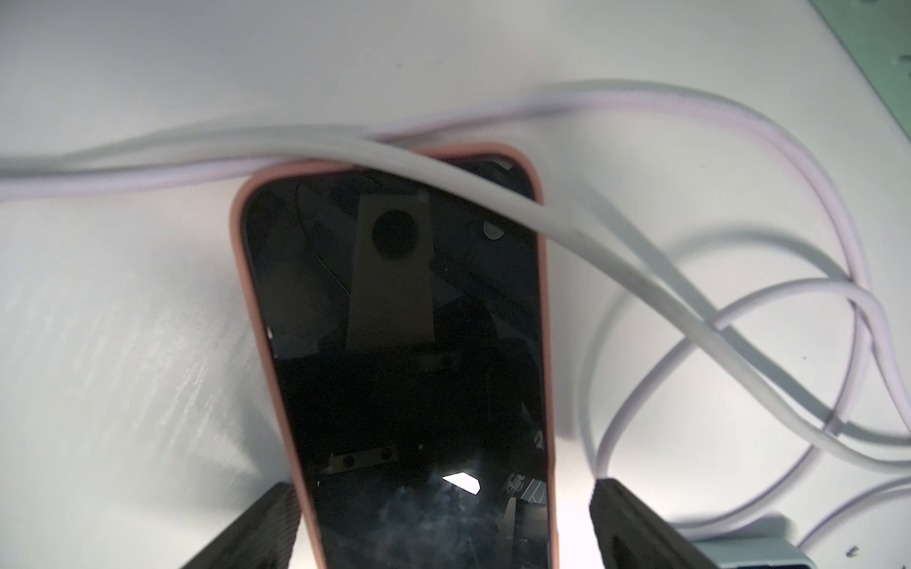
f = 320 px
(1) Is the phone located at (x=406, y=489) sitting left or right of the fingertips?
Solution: Relative to the end effector, the phone located at (x=406, y=489) falls on the left.
